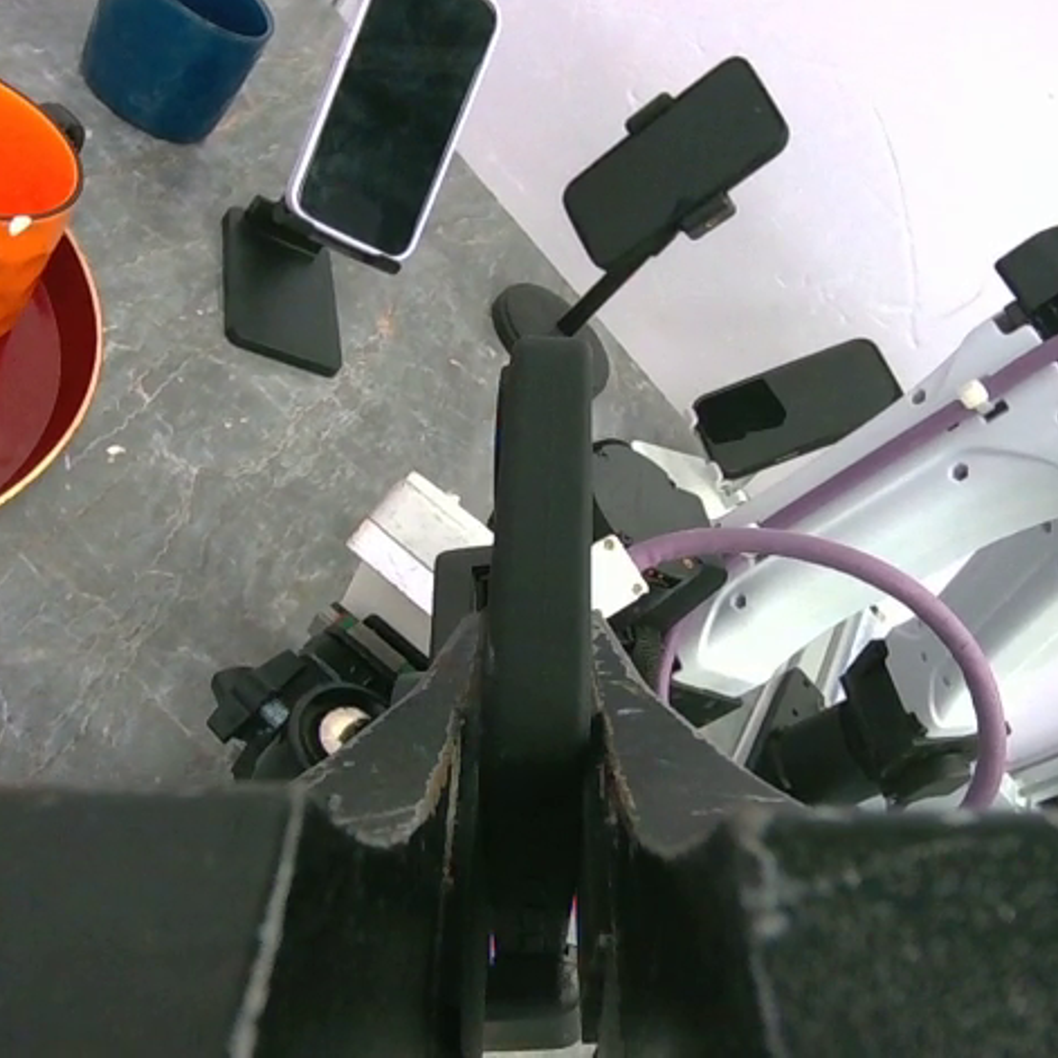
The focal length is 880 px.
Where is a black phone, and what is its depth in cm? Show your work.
Position in the image: (715, 135)
Edge pixels: (581, 234), (767, 90)
Apparent size = √((767 - 581)² + (234 - 90)²) = 235 px
True size ≈ 14.9 cm
Distance = focal length · true size / apparent size = 880 · 14.9 / 235 = 55.8 cm
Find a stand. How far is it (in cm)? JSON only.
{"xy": [279, 299], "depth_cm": 52.4}
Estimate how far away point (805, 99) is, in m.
0.712
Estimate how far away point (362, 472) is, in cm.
50.0
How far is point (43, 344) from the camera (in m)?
0.401
